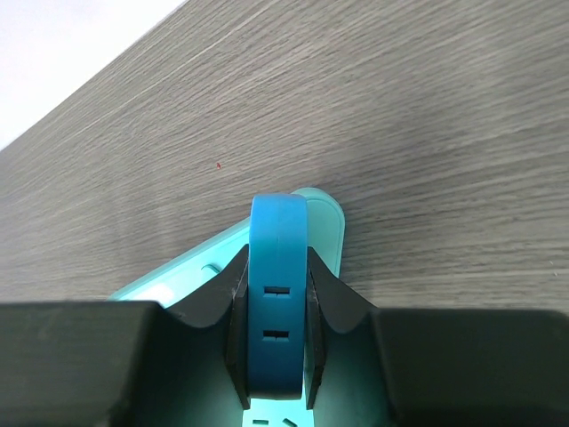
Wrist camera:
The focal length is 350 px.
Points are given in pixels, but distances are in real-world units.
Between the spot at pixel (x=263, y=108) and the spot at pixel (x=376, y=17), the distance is 3 inches.
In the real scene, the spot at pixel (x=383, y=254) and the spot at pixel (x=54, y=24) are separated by 11 inches, point to point.
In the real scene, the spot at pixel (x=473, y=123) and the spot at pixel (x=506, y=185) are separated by 1 inch, point to point.
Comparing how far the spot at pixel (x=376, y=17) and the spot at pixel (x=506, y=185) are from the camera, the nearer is the spot at pixel (x=506, y=185).
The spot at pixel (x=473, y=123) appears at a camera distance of 6 inches.
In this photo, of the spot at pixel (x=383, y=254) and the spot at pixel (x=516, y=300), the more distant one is the spot at pixel (x=383, y=254).
